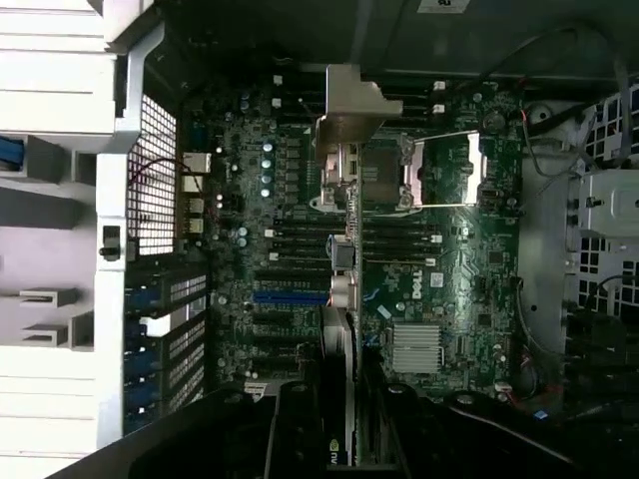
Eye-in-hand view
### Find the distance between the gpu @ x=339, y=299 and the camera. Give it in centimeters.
Its depth is about 15.4 centimeters.

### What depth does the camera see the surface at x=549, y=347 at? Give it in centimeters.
Somewhere near 37.7 centimeters.

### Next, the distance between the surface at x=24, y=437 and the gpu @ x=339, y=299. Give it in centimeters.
Around 41.5 centimeters.

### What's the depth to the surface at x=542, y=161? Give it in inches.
Approximately 14.8 inches.

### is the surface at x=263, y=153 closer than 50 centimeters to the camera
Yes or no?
yes

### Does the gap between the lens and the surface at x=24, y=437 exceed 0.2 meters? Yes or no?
yes

